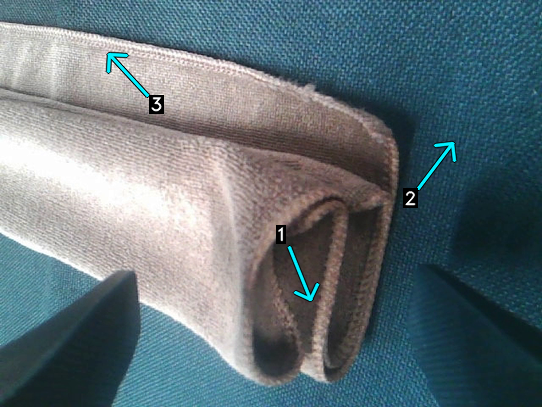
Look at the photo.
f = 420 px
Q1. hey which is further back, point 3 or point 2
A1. It's point 3.

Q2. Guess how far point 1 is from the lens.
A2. Approximately 12.6 cm.

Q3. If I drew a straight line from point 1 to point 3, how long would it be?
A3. About 14.5 cm apart.

